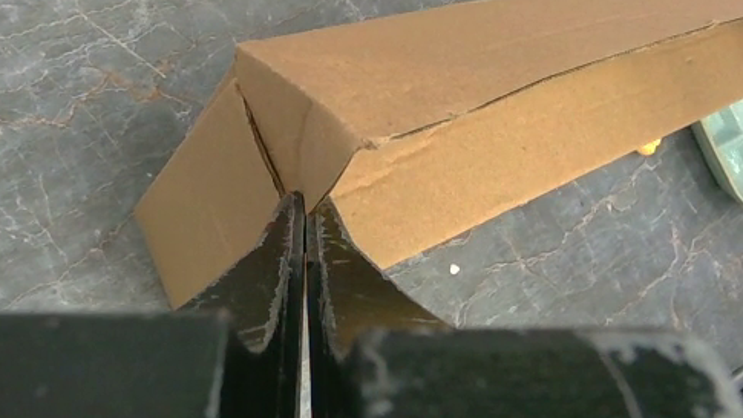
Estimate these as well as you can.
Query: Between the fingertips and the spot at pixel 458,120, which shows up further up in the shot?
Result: the spot at pixel 458,120
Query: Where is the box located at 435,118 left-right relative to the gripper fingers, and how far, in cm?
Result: right by 2.7
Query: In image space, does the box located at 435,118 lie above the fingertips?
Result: yes
